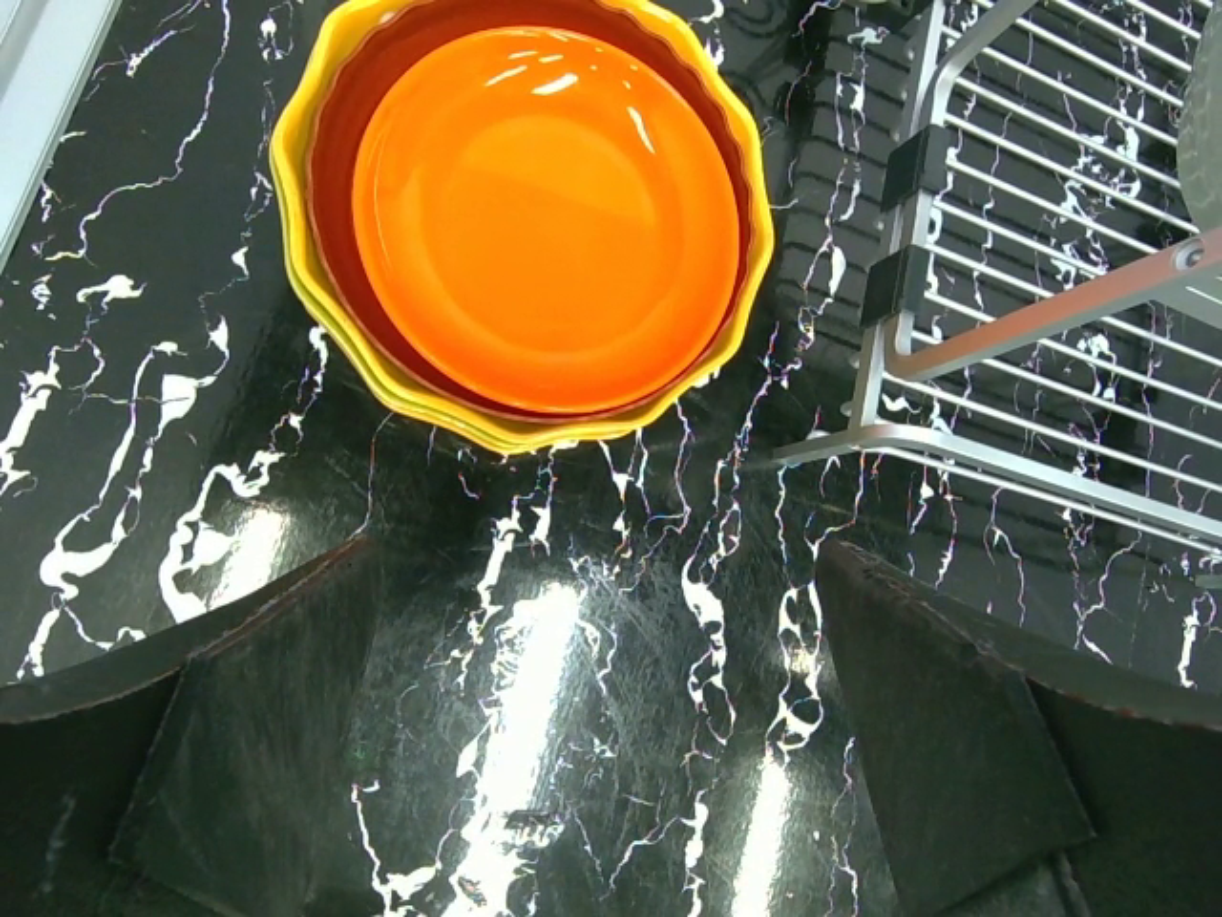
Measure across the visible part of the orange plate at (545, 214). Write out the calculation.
Real size: about 15.0 cm
Edge pixels: (354, 220), (737, 220)
Size in pixels = 737 - 354 = 383 px
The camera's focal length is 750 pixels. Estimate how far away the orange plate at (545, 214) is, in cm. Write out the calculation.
Depth = focal length * real size / size in pixels = 750 * 15.0 / 383 = 29.4 cm
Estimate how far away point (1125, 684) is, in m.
0.078
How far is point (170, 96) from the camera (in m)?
0.307
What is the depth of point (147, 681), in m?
0.077
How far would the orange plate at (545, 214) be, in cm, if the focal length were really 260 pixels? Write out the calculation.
Depth = focal length * real size / size in pixels = 260 * 15.0 / 383 = 10.2 cm
